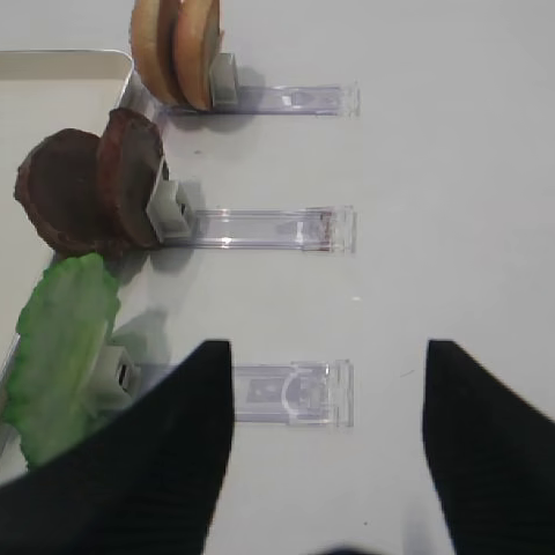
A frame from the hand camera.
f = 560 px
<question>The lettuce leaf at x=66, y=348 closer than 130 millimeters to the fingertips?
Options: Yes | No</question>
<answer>No</answer>
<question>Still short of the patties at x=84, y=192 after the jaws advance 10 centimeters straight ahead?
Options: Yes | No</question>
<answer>Yes</answer>
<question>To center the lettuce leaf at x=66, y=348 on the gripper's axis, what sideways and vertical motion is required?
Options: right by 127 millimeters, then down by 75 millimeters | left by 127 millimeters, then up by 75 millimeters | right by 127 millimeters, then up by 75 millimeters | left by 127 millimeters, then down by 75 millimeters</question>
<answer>left by 127 millimeters, then down by 75 millimeters</answer>
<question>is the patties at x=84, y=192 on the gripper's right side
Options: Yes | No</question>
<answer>No</answer>
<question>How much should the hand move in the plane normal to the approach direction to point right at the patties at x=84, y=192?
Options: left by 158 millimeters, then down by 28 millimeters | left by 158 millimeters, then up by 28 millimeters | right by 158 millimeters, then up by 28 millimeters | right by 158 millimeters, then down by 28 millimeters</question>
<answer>left by 158 millimeters, then down by 28 millimeters</answer>
